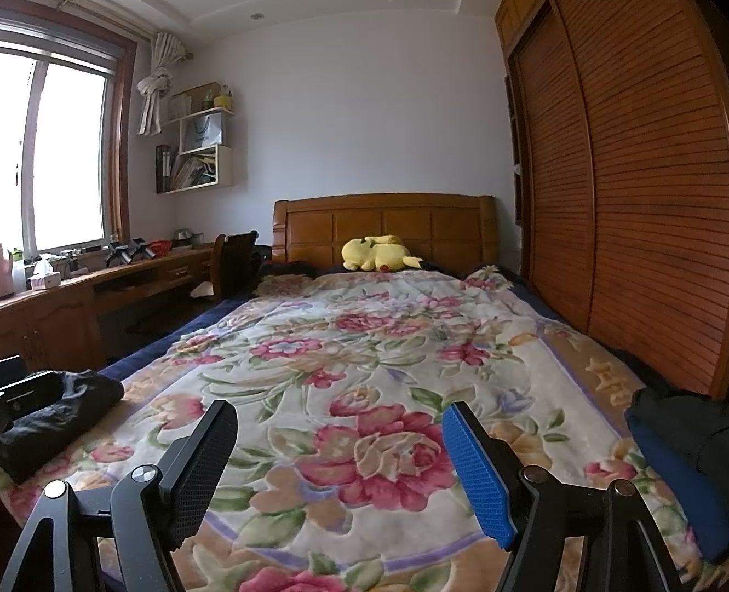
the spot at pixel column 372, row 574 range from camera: 1 foot
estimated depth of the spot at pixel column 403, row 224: 7 feet
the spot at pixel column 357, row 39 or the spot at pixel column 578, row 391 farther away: the spot at pixel column 357, row 39
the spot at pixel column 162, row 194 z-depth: 7 feet
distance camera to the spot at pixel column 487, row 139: 6 feet
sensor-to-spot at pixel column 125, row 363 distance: 3 feet
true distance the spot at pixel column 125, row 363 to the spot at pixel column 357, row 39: 8 feet
